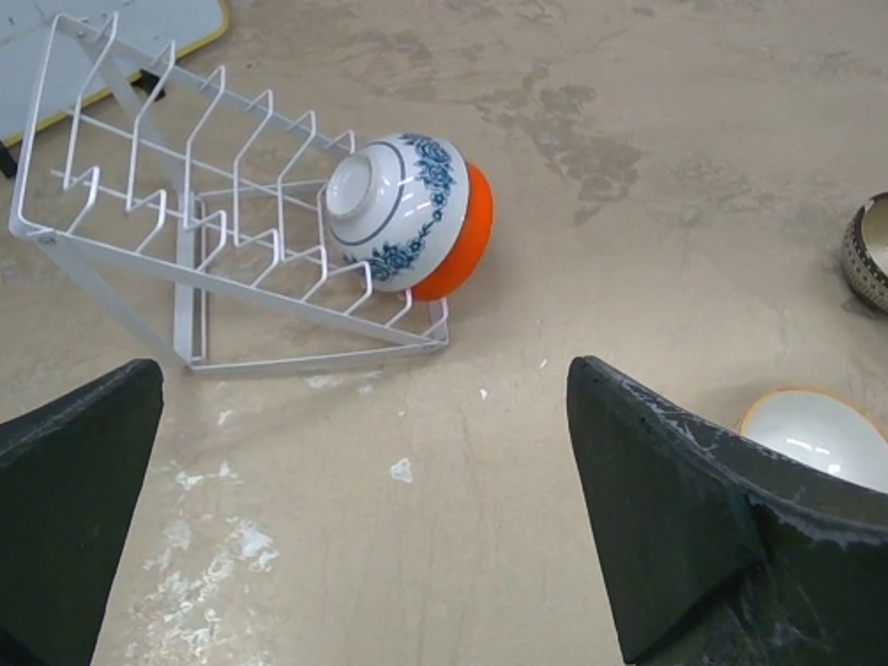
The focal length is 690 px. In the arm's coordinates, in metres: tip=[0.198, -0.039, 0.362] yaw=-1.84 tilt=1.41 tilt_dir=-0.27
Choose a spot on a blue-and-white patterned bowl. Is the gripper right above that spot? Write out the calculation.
Blue-and-white patterned bowl: at (398, 198)
Going straight down, the gripper lands at: (354, 592)
Offset right in the picture ~ 0.021 m
Offset up in the picture ~ 0.215 m
Picture right, in the arm's axes = (cos(yaw), sin(yaw)) = (cos(-1.84), sin(-1.84)) = (-0.266, -0.964)
Picture up, in the arm's axes = (-sin(yaw), cos(yaw)) = (0.964, -0.266)
Move = offset right * picture right + offset up * picture up = 0.021 * (-0.266, -0.964) + 0.215 * (0.964, -0.266) = (0.202, -0.077) m
Goal = tip + move = (0.198, -0.039) + (0.202, -0.077) = (0.400, -0.116) m
Distance to move = sqrt(0.202**2 + (-0.077)**2) = 0.216 m
Lined up (within 0.02 m)? 0.216 >= 0.02, so no
